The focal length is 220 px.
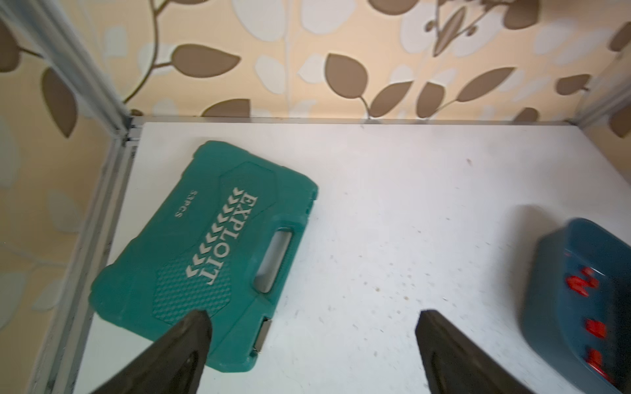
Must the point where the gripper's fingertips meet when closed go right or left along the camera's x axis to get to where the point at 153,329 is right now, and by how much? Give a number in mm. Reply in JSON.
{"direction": "left", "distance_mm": 165}

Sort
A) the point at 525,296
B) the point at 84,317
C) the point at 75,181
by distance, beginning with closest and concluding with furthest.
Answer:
the point at 84,317 < the point at 75,181 < the point at 525,296

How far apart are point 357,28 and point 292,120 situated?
0.637 feet

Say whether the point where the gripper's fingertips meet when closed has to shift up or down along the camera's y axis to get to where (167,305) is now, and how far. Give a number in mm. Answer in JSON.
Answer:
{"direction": "down", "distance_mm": 60}

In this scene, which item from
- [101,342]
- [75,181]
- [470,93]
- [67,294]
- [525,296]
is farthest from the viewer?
[470,93]

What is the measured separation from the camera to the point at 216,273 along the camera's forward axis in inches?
10.06

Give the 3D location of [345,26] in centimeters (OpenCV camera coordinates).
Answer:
(5.0, -25.4, 35.5)

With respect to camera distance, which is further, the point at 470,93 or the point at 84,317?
the point at 470,93

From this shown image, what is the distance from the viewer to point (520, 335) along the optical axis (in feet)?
1.097

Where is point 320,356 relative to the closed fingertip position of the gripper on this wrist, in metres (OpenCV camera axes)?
(0.007, 0.143, 0.186)

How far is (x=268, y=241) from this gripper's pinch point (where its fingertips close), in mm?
207

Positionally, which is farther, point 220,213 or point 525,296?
point 525,296

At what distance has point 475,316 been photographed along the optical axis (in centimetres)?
33.7

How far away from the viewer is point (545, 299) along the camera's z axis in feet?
1.064

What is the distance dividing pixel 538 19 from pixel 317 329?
24.85 inches

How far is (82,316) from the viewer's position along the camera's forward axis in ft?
0.921

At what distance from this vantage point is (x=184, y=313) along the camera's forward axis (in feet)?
0.768

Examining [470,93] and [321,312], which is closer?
[321,312]

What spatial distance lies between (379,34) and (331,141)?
18.6cm

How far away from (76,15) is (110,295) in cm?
34.6

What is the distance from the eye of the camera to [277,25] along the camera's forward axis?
339 millimetres

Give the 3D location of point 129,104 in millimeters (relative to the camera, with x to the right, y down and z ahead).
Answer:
(-338, -154, 402)

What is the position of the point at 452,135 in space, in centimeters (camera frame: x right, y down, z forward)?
(32.5, -13.1, 52.2)

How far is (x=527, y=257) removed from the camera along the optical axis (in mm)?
400

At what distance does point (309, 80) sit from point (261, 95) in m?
0.098

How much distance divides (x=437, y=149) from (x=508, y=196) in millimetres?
168

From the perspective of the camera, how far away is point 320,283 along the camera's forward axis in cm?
32.2
